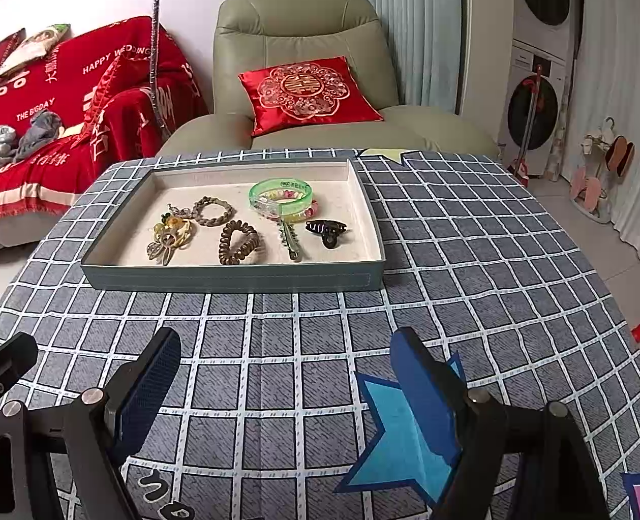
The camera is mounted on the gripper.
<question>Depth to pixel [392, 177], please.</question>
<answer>44.8cm</answer>
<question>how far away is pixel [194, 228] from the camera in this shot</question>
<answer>33.6cm</answer>
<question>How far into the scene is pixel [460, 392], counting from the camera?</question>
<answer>7.8cm</answer>
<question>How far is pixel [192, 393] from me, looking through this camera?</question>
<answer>19.7cm</answer>
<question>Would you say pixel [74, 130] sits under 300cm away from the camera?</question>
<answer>yep</answer>
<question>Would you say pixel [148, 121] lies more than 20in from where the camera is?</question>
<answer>yep</answer>
